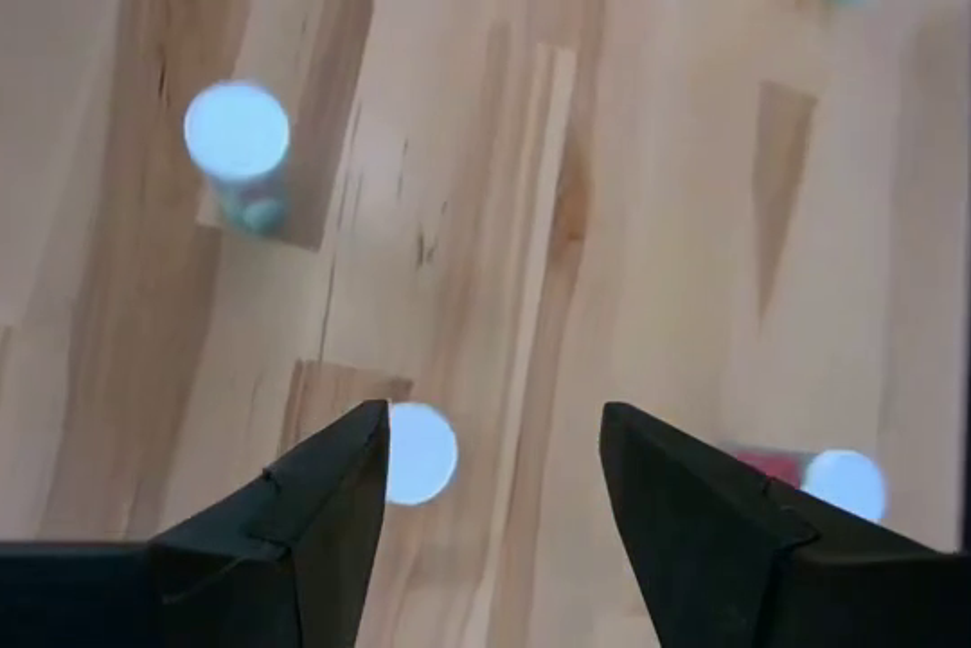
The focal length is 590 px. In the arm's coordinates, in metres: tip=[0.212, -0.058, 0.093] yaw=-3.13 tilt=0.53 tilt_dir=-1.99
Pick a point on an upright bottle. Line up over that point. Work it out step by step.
Upright bottle: at (419, 449)
Where the gripper would land: (443, 423)
Error right in the picture ≈ -0.006 m
Error up in the picture ≈ -0.007 m
Picture right, in the arm's axes = (cos(yaw), sin(yaw)) = (cos(-3.13), sin(-3.13)) = (-1.000, -0.012)
Picture up, in the arm's axes = (-sin(yaw), cos(yaw)) = (0.012, -1.000)
Move = error right × picture right + error up × picture up = -0.006 × (-1.000, -0.012) + (-0.007) × (0.012, -1.000) = (0.006, 0.007) m
Goal = tip + move = (0.212, -0.058) + (0.006, 0.007) = (0.218, -0.051) m
Distance to move = √(0.006² + 0.007²) = 0.009 m
Lined up before moving (within 0.02 m)? 0.009 < 0.02, so yes
